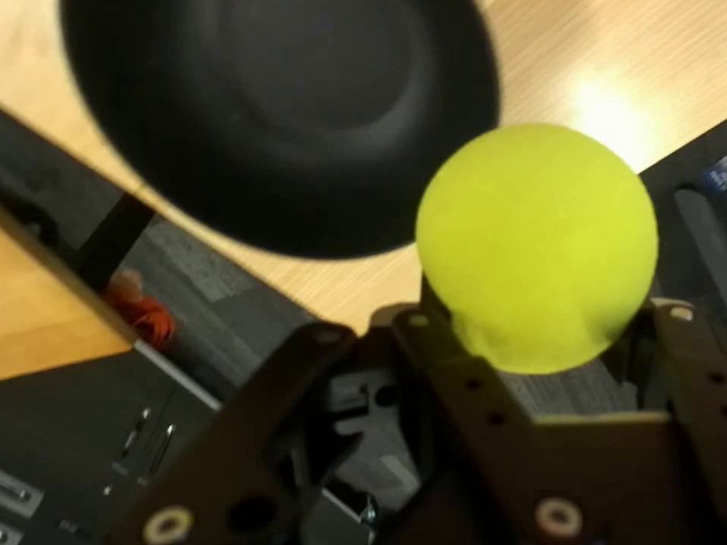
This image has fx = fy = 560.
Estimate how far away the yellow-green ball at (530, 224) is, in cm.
13.1
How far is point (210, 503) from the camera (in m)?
0.074
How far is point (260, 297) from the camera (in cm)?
140.8
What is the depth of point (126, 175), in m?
0.333
